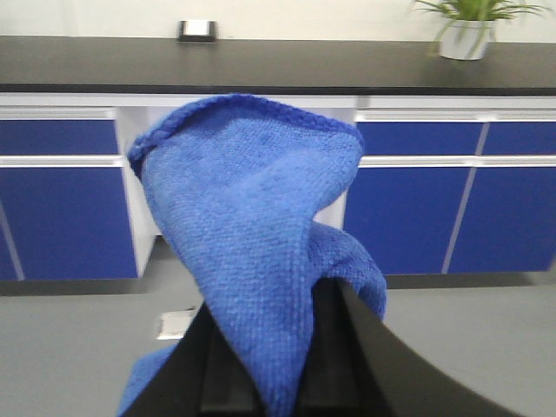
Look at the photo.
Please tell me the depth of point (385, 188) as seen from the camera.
About 135.3 centimetres.
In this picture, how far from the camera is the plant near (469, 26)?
About 141.8 centimetres.
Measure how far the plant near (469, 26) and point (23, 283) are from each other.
About 179.5 centimetres.
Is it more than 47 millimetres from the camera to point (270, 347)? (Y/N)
Y.
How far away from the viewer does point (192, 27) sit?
About 171.6 centimetres.
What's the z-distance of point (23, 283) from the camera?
About 158.9 centimetres.
